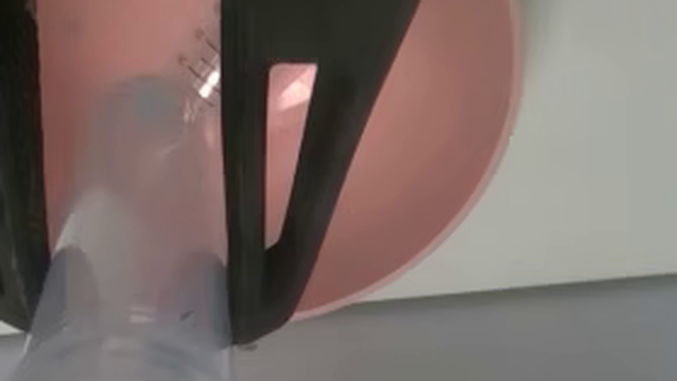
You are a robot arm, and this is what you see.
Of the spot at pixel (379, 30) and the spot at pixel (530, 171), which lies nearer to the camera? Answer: the spot at pixel (379, 30)
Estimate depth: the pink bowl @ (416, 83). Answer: 0.250 meters
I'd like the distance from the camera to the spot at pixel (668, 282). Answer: 0.352 meters
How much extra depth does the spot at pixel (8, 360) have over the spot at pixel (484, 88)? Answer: 0.096 meters
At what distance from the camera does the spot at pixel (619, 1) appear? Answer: 0.286 meters
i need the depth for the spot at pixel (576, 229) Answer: 0.335 meters
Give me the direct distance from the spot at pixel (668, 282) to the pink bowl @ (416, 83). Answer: 0.168 meters
